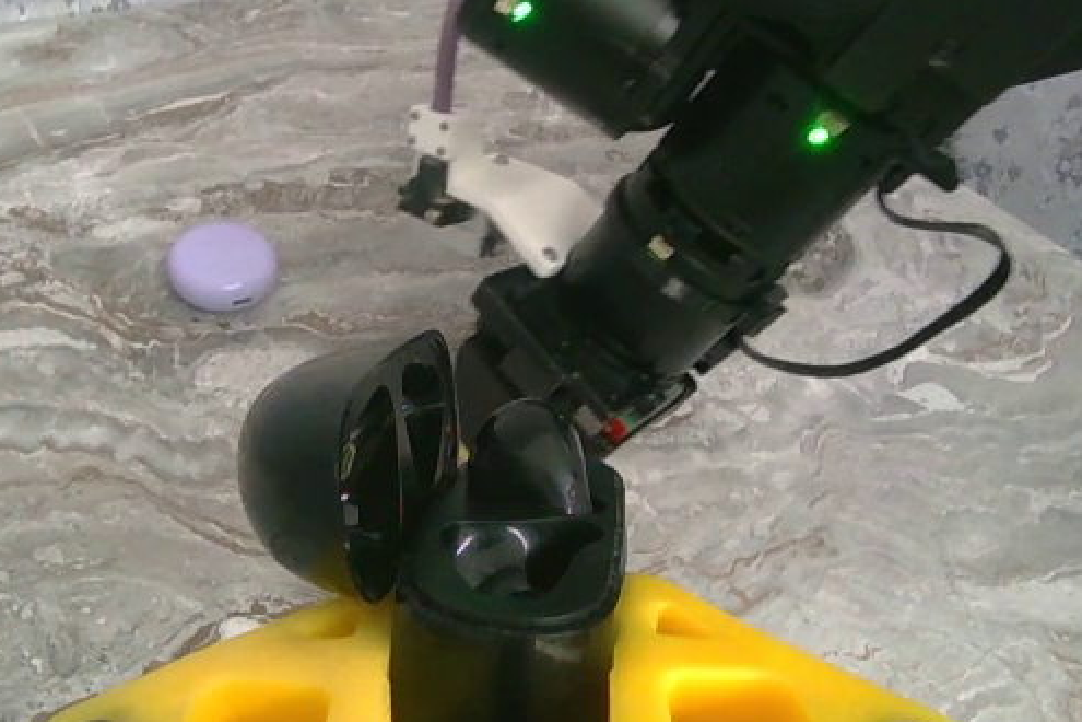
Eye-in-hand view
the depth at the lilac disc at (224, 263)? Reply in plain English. Relative to the camera, the lilac disc at (224, 263) sits at a depth of 15.2 inches.
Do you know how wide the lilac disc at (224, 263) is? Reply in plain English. The breadth of the lilac disc at (224, 263) is about 1.9 inches.
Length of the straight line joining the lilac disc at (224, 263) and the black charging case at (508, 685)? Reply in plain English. distance from the lilac disc at (224, 263) to the black charging case at (508, 685) is roughly 13.7 inches
